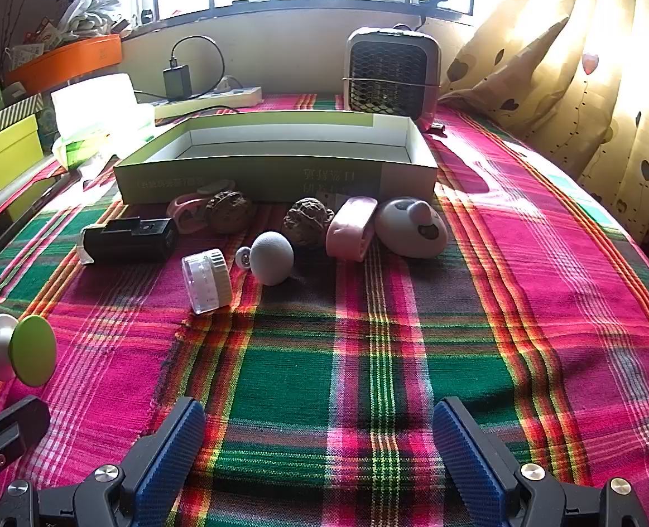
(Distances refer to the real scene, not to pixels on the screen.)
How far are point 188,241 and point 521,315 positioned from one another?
0.197 meters

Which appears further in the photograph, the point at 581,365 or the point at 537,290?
the point at 537,290

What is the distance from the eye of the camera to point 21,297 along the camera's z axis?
0.165 m

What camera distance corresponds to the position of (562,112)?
1.921 ft

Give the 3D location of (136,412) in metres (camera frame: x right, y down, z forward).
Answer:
(-0.074, 0.056, 0.111)

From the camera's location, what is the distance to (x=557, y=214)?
256 mm

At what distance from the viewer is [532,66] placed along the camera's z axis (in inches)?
18.45

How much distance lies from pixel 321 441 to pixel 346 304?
0.230 ft

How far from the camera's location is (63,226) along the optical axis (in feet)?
0.777

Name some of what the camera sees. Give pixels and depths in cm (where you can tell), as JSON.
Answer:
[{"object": "white mouse-shaped toy", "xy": [412, 228], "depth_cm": 18.6}, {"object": "clear ribbed cap", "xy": [206, 280]}, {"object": "small heater", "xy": [394, 75], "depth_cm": 35.9}, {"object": "open cardboard box", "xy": [273, 175], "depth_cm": 22.4}, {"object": "pink clip", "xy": [351, 228], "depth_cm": 17.3}, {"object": "plaid tablecloth", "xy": [351, 383], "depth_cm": 12.5}]

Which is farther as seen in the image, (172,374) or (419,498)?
(172,374)

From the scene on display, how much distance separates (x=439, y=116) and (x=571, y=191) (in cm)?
28.3

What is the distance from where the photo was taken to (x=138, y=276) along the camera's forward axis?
177 millimetres

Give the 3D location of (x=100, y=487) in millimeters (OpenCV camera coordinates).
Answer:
(-52, 49, 53)

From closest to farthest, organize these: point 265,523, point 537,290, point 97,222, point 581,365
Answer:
point 265,523 < point 581,365 < point 537,290 < point 97,222

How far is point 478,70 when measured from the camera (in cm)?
55.0

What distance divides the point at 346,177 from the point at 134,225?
136mm

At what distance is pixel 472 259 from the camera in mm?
193
